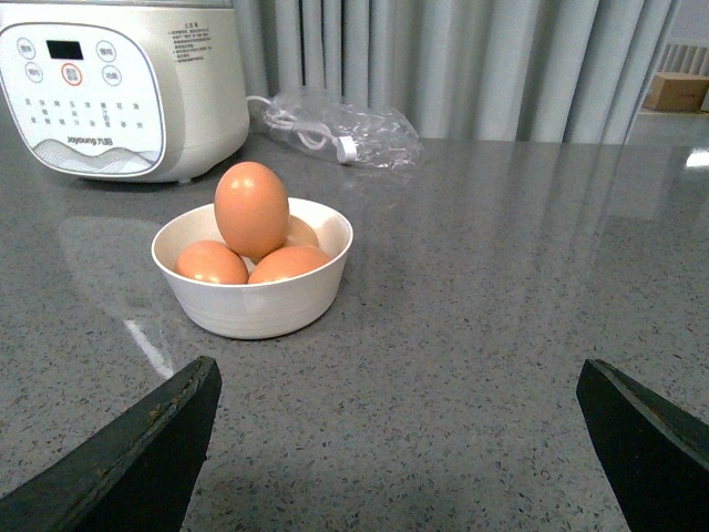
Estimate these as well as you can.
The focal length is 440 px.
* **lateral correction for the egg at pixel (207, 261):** Left
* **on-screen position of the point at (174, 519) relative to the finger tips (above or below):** Below
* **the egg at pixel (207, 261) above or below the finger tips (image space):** Above
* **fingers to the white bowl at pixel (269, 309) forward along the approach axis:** 11.7 cm
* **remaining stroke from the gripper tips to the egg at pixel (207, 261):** 14.4 cm
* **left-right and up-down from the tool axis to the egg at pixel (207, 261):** Left by 9.3 cm, then down by 5.1 cm
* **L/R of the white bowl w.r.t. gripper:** Left
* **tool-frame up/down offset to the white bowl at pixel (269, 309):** Down by 6.5 cm
